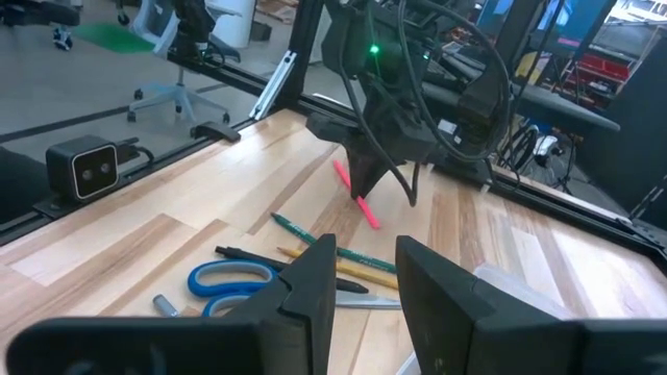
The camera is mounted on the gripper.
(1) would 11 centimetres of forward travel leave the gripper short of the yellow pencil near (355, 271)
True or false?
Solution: True
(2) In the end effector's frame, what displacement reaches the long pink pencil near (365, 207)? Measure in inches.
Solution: 1.2 to the right, 4.9 down, 12.4 forward
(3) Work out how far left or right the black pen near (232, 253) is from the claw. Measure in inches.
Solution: 4.0 to the left
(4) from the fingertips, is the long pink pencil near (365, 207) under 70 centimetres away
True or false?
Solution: True
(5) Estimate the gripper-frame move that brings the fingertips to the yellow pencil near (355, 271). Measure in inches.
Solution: 0.4 to the right, 5.5 down, 7.6 forward
